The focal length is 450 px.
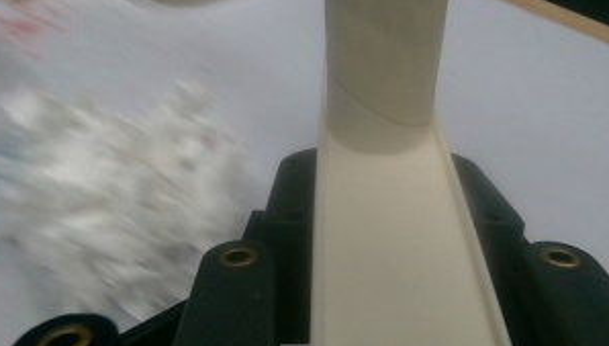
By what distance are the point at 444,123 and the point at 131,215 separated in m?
0.17

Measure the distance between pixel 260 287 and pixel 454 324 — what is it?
0.096ft

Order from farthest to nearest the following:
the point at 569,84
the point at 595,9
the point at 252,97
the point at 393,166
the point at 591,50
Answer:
the point at 595,9 > the point at 591,50 > the point at 569,84 > the point at 252,97 > the point at 393,166

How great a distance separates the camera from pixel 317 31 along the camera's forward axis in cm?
31.3

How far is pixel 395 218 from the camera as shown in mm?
81

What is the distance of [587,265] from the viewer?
0.216 ft

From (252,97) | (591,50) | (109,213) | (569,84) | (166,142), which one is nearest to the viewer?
(109,213)

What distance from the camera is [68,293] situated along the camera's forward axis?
0.16 metres

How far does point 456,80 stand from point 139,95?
0.19 meters

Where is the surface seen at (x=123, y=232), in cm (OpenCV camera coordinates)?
(-6.1, 2.0, 15.6)

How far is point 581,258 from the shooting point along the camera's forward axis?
0.07 metres

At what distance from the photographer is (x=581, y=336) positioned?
53mm

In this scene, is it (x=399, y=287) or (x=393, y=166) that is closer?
(x=399, y=287)

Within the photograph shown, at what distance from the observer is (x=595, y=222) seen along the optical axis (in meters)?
0.21

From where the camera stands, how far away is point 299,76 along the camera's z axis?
27.0cm

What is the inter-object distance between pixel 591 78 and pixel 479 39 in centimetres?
8.5

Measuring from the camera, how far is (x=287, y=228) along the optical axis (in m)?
0.08

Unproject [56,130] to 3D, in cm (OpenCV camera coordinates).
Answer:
(-9.8, -1.7, 18.4)

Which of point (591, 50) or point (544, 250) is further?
point (591, 50)

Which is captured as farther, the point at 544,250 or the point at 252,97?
the point at 252,97

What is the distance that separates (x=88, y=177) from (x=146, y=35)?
0.15 m

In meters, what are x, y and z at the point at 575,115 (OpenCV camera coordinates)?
(0.173, -0.037, 0.270)

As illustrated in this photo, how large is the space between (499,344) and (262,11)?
306 mm
